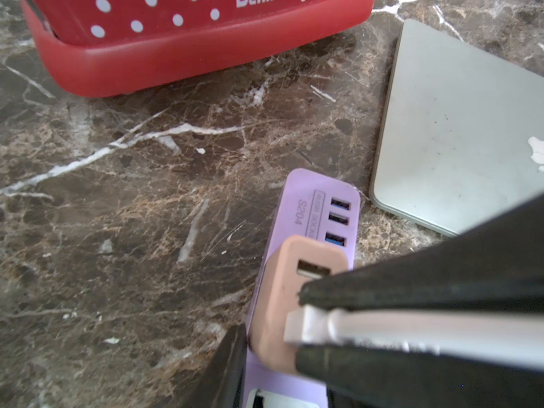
the silver laptop seen at (474, 124) camera depth	21cm
the red toaster seen at (170, 47) vertical offset from gripper line, end-effector frame	up 11cm
jaw alignment to the silver laptop seen at (474, 124)	right 17cm; up 6cm
the purple power strip seen at (301, 186) relative to gripper	right 1cm; up 3cm; forward 7cm
the red toaster seen at (170, 47) offset from fingertips along pointing direction	12cm
tool-frame planar fingertip move to the peach adapter seen at (279, 285)	left 0cm; up 3cm
lateral correction for the red toaster seen at (170, 47)	left
